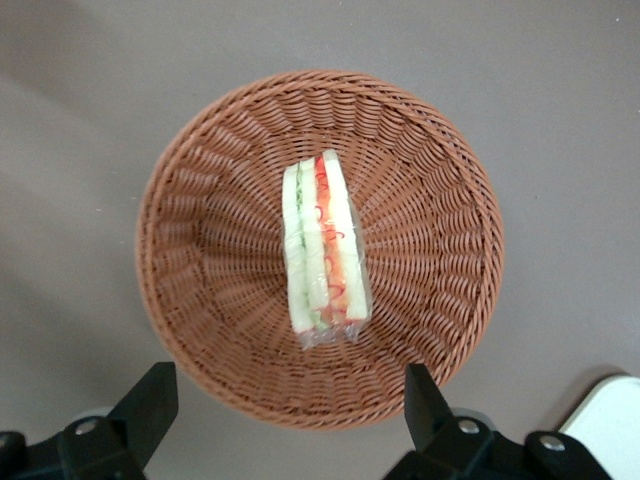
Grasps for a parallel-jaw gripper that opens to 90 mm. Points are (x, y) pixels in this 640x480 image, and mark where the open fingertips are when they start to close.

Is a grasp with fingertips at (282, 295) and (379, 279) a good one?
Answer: Yes

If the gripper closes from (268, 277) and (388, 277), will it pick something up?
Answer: Yes

